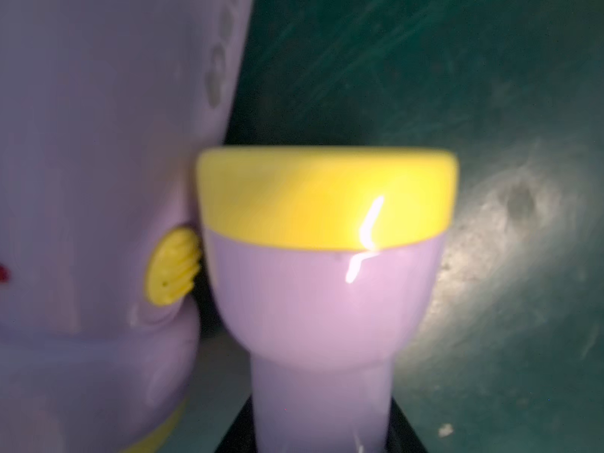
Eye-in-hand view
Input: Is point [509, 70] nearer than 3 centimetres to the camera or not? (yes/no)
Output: no
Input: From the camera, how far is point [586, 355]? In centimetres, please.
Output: Around 8.4 centimetres.
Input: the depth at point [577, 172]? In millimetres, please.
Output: Maybe 68 millimetres.
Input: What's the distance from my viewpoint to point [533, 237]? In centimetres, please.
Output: Maybe 7.4 centimetres.
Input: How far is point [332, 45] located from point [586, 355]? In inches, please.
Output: 5.2 inches
